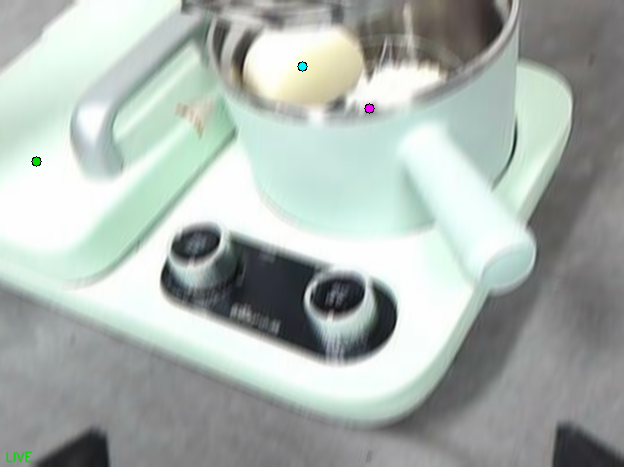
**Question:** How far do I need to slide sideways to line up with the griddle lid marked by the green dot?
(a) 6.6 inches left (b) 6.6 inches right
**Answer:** a

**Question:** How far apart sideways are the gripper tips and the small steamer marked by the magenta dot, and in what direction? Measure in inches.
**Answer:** 0.7 inches right

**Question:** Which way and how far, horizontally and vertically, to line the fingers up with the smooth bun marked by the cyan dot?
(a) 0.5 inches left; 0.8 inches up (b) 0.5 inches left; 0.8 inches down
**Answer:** a

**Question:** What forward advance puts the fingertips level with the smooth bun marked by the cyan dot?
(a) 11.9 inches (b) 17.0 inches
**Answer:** a

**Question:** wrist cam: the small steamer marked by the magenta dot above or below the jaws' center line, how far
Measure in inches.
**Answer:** 0.3 inches up

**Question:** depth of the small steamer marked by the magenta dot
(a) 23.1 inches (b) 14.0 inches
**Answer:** b

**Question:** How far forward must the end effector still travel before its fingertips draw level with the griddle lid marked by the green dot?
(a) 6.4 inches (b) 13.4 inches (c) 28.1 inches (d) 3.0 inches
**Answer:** b

